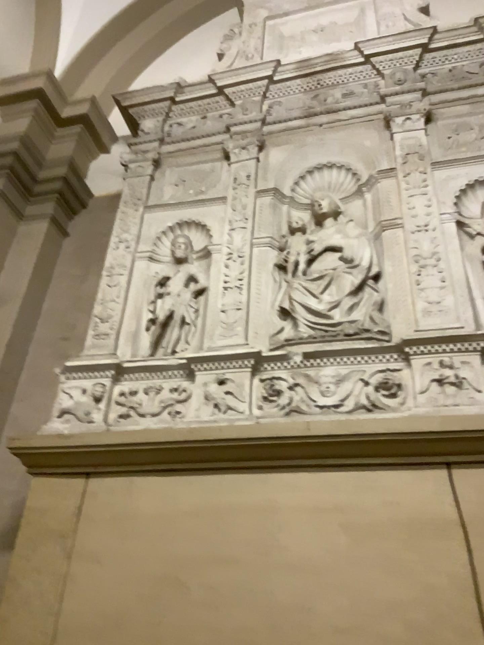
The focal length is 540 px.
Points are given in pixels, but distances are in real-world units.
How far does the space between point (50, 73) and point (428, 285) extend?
2724 mm

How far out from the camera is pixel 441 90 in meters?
2.62

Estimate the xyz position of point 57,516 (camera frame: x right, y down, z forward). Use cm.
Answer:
(-63, 67, 184)

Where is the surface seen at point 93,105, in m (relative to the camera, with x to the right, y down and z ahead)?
(-0.89, -1.28, 3.21)

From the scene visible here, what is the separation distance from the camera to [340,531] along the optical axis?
1.60 m

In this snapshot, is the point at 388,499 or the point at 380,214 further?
the point at 380,214

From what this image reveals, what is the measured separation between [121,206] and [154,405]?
116cm

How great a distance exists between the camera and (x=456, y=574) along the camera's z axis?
147cm

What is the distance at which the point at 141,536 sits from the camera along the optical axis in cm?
174

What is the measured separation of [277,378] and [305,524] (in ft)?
1.72

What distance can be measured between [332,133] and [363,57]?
19.0 inches

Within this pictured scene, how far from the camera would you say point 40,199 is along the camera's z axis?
2902 millimetres

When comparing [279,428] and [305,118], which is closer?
[279,428]

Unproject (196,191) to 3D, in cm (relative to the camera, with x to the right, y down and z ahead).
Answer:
(-23, -65, 271)

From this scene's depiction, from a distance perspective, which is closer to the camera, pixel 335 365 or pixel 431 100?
pixel 335 365

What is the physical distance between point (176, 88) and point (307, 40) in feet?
2.62

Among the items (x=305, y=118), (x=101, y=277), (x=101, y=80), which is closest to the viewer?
(x=101, y=277)

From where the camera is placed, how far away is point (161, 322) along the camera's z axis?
2318 mm

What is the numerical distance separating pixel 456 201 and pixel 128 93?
6.54ft

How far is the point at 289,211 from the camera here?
8.16 feet

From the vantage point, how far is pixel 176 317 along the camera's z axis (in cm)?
231

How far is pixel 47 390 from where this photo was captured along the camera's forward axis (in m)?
2.46

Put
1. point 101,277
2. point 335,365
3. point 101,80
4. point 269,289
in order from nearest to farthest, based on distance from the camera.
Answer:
point 335,365
point 269,289
point 101,277
point 101,80
